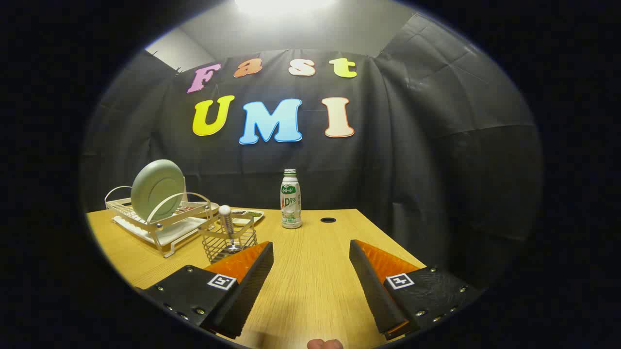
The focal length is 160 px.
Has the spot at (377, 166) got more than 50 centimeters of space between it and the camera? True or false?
true
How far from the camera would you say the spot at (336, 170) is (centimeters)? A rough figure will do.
82 centimeters
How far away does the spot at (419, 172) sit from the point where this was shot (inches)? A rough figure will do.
25 inches
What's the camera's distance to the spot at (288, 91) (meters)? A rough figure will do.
0.79 meters
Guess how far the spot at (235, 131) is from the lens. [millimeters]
776 millimeters
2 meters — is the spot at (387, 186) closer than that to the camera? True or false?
true
